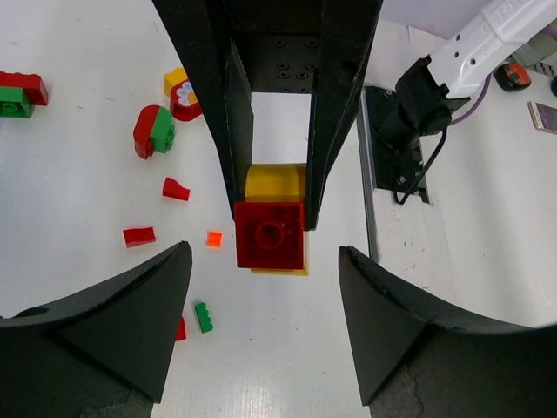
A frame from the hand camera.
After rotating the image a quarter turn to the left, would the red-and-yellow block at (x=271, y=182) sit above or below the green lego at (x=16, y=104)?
above
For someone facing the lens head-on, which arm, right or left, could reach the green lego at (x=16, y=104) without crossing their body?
right
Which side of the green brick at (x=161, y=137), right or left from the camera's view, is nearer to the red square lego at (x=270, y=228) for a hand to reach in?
right
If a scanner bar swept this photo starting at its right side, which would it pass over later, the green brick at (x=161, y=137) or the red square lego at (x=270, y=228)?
the green brick
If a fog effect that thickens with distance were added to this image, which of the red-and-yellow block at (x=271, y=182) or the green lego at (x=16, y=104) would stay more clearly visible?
the red-and-yellow block
